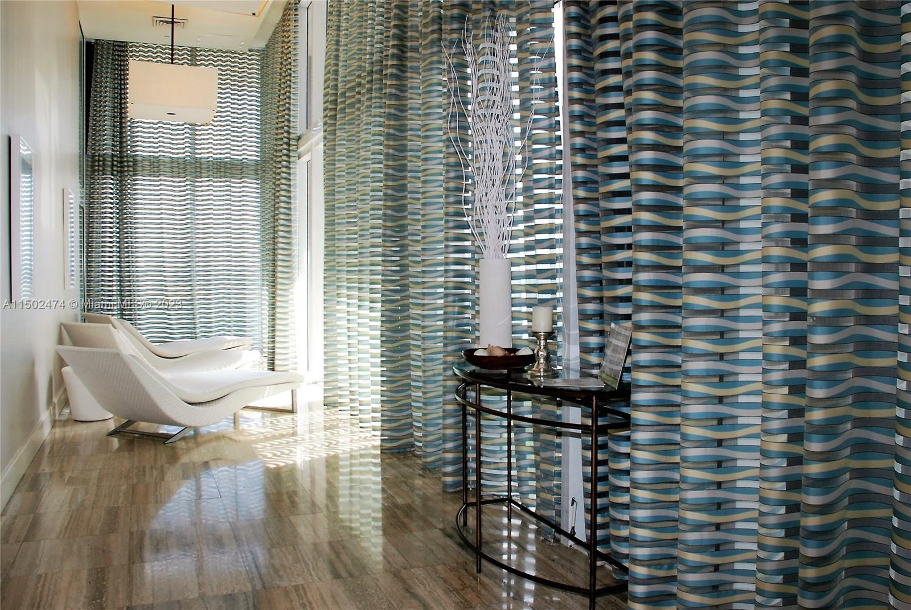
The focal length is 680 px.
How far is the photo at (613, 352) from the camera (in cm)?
258.7
